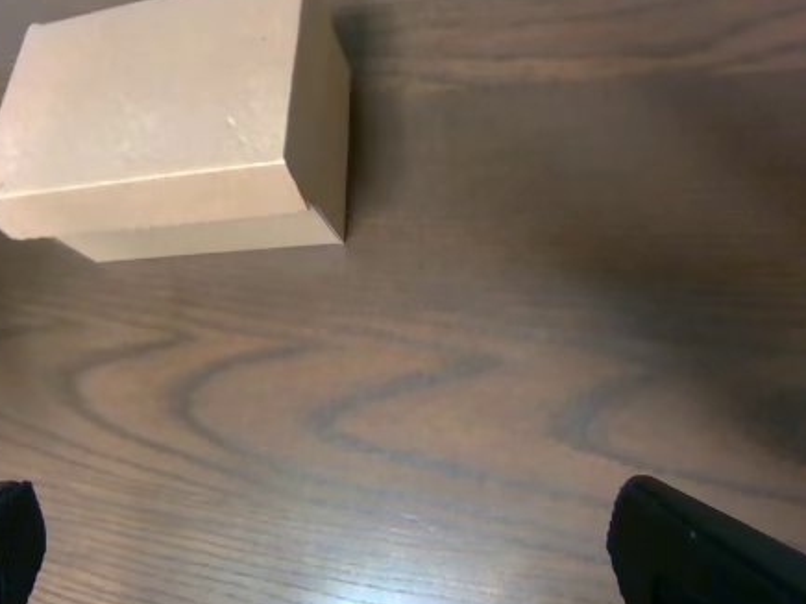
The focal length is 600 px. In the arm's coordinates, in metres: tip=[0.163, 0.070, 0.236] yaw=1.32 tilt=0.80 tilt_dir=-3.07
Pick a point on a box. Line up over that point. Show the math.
Box: at (169, 143)
Spot straight below the gripper: (468, 510)
Gap right in the picture ≈ -0.128 m
Gap up in the picture ≈ 0.180 m
Picture right, in the arm's axes = (cos(yaw), sin(yaw)) = (cos(1.32), sin(1.32)) = (0.248, 0.969)
Picture up, in the arm's axes = (-sin(yaw), cos(yaw)) = (-0.969, 0.248)
Move = gap right × picture right + gap up × picture up = -0.128 × (0.248, 0.969) + 0.180 × (-0.969, 0.248) = (-0.206, -0.079) m
Goal = tip + move = (0.163, 0.070) + (-0.206, -0.079) = (-0.043, -0.009) m
Length of the move = √((-0.206)² + (-0.079)²) = 0.221 m
Lined up already (within 0.02 m)? 0.221 ≥ 0.02, so no
